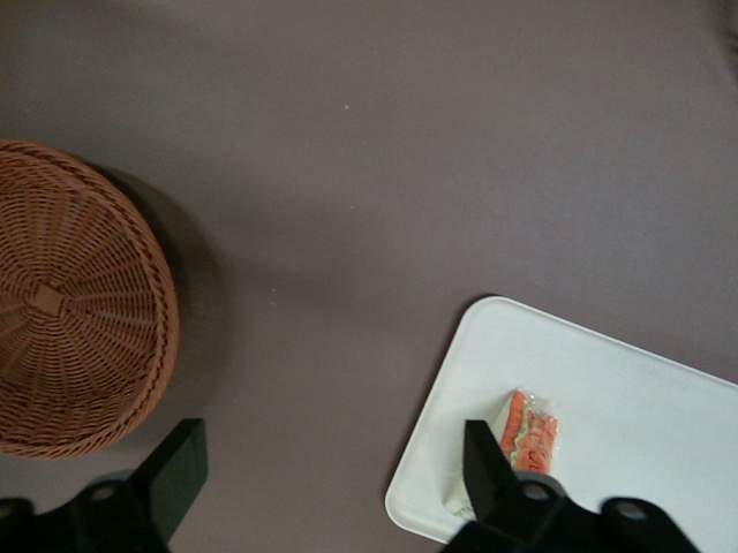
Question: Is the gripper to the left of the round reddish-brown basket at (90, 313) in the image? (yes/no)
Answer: no

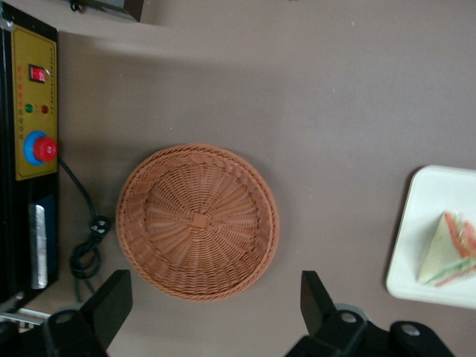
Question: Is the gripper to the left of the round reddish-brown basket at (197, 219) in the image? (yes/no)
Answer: no

